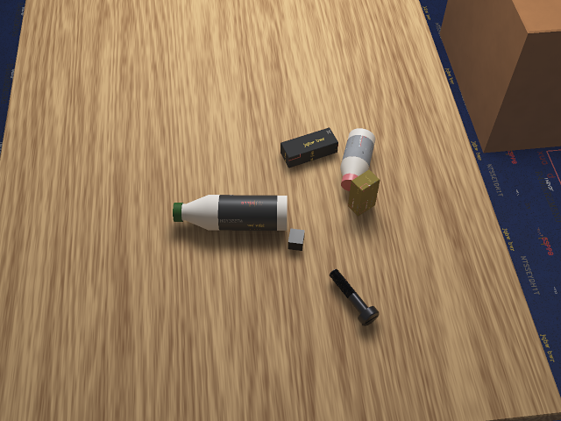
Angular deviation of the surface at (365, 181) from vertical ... 89 deg
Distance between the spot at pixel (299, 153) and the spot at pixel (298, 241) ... 167 mm
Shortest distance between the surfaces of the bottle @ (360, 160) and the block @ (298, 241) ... 105 mm
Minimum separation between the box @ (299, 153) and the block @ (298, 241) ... 133 mm
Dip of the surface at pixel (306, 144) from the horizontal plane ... 0 deg
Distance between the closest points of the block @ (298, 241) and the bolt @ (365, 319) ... 63 mm
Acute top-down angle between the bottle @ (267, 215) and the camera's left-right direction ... 1 deg
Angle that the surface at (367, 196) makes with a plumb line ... 0 deg
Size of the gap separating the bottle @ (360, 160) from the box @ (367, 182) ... 6 mm
